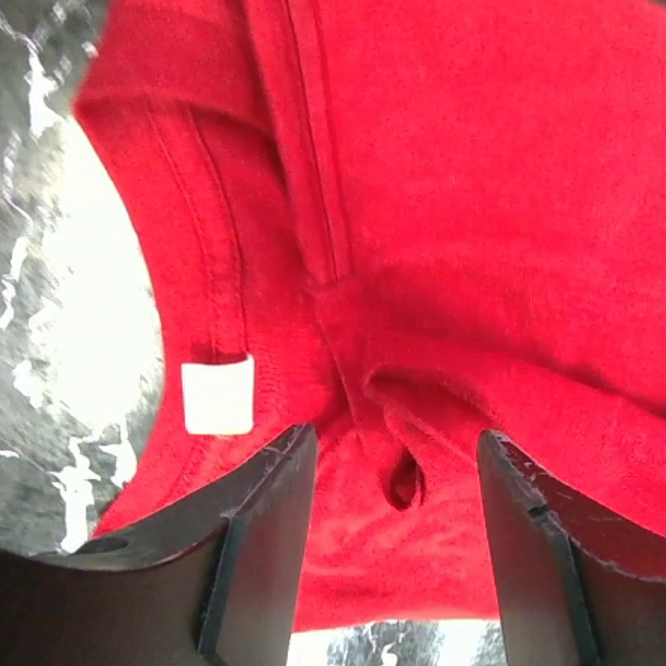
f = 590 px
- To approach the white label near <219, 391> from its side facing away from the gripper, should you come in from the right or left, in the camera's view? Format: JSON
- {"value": "left"}
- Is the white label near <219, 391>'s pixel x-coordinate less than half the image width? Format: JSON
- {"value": "yes"}
